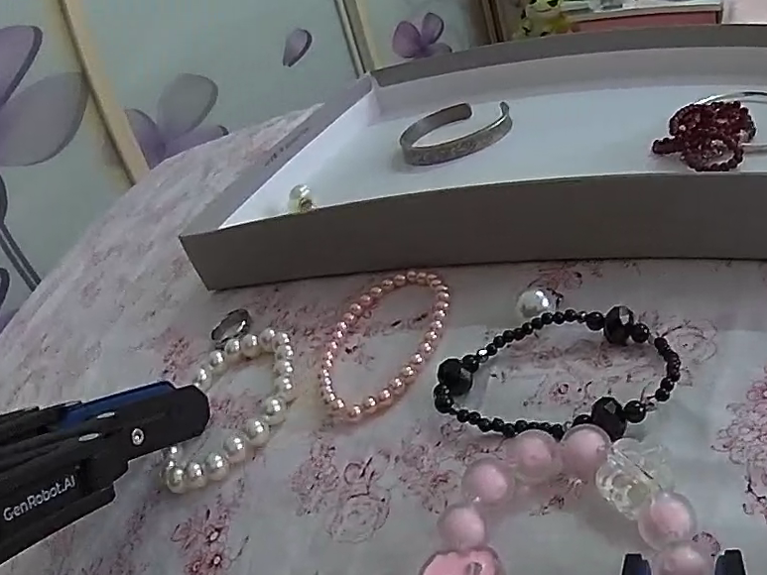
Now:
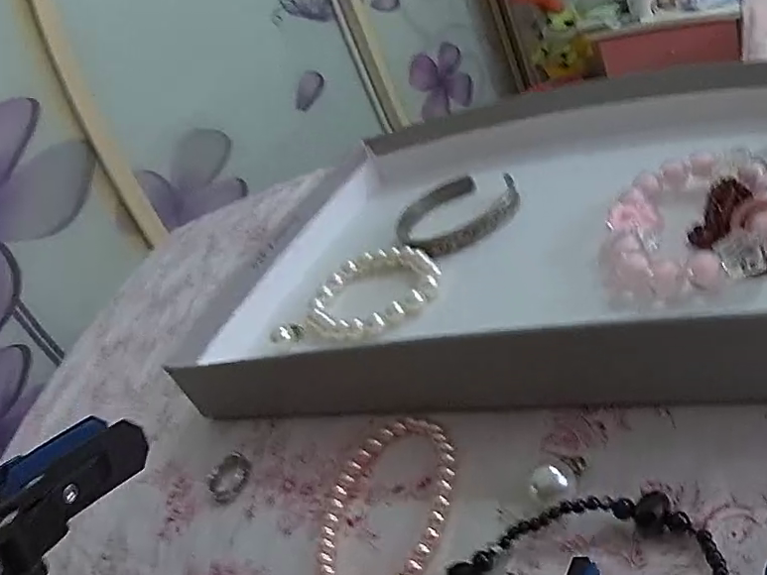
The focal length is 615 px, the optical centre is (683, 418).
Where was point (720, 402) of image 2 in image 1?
[679, 258]
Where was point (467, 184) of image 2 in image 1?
[465, 111]
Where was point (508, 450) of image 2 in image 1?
[496, 291]
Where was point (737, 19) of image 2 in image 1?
[717, 11]
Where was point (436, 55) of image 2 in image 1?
[420, 23]
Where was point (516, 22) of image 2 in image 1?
[501, 0]
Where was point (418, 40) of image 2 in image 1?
[404, 7]
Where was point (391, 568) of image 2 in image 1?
[386, 377]
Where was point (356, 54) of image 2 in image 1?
[345, 16]
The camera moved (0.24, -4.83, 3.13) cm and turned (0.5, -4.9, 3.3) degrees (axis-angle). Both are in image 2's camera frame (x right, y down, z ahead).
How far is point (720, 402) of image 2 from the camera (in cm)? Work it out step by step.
Match in image 1: (679, 258)
Lens distortion: small
With the camera's turn undone = (679, 258) rotated by (-0.5, 4.9, -3.3) degrees = (723, 262)
Disparity in y = 262 - 402 = -140 px
Pixels from centre = 262 - 418 = -156 px
Depth = (focal length * move down - pixels from centre * move ahead) / disparity = (615 * (-4.83) - (-156) * 3.13) / (-140) = (-2970.45 - (-488.28)) / (-140) = -2482.17 / (-140) = 17.7 cm
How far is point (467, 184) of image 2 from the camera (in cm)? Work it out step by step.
Match in image 1: (465, 111)
Lens distortion: too large to triangulate
Estimated depth: about 29.5 cm
